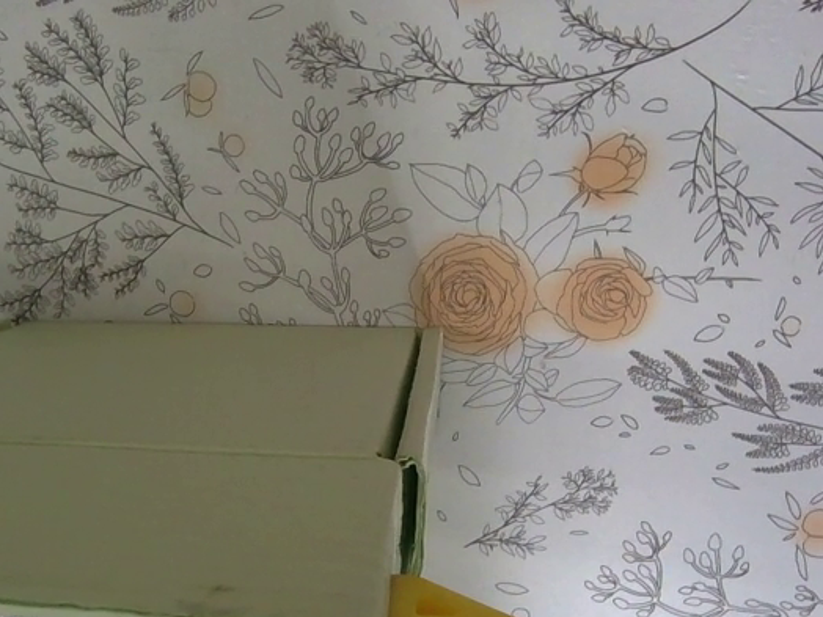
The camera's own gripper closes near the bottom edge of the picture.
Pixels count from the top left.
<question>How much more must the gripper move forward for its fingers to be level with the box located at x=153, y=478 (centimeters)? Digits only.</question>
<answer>1.8</answer>
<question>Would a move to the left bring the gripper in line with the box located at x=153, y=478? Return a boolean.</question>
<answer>true</answer>
